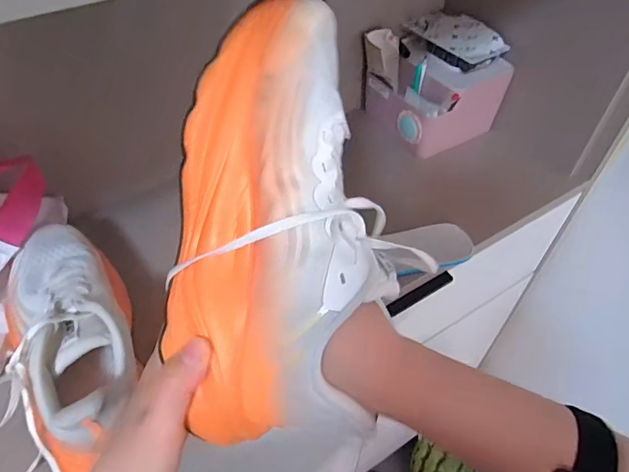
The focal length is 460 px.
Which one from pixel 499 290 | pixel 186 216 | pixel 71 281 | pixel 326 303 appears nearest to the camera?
pixel 326 303

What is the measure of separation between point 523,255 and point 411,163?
241mm

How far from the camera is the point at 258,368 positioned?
250 millimetres

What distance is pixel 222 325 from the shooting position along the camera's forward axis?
255 mm

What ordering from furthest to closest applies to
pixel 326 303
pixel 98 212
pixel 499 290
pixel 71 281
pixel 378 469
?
pixel 378 469
pixel 499 290
pixel 98 212
pixel 71 281
pixel 326 303

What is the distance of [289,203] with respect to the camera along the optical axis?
0.250m

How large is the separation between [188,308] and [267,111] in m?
0.118

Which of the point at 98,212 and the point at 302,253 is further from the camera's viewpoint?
the point at 98,212

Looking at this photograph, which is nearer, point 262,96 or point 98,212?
point 262,96

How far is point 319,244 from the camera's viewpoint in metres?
0.245

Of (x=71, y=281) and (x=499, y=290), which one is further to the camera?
(x=499, y=290)

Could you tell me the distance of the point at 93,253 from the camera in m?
0.465

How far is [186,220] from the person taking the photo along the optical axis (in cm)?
26.4

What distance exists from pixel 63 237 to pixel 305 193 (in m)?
0.329

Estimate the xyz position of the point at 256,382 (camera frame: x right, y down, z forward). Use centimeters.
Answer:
(-3.2, 8.1, 25.2)

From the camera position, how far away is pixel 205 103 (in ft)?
0.815

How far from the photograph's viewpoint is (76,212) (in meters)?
0.584

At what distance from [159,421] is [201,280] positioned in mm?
76

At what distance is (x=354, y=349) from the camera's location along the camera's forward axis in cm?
27.9

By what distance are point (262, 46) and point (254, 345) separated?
0.164m

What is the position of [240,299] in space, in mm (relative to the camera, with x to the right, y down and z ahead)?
(-42, 35, 256)

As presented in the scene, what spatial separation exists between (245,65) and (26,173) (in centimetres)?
34.2

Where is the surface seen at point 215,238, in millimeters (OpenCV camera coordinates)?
(-57, 2, 262)
